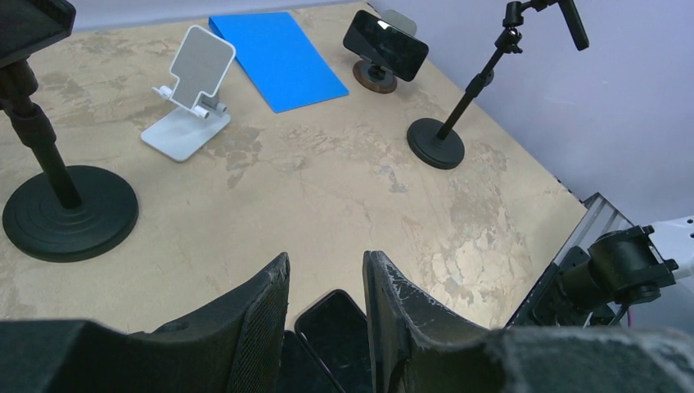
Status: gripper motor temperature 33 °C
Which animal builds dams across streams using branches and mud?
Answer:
The beaver
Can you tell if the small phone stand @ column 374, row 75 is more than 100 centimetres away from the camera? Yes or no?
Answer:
no
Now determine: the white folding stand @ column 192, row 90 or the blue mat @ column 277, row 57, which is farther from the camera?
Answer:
the blue mat
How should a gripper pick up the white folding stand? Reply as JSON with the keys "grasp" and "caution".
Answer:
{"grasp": "close gently on the side edges of the upright panel", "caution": "lift slowly, as the hinged parts may fold or swing"}
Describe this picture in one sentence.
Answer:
A dark two-fingered gripper reaches over a beige, mottled tabletop that holds a white folding stand, a flat blue sheet, a phone-like device on a round base and black stands with round bases.
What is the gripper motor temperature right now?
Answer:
The gripper motor temperature is 33 °C.
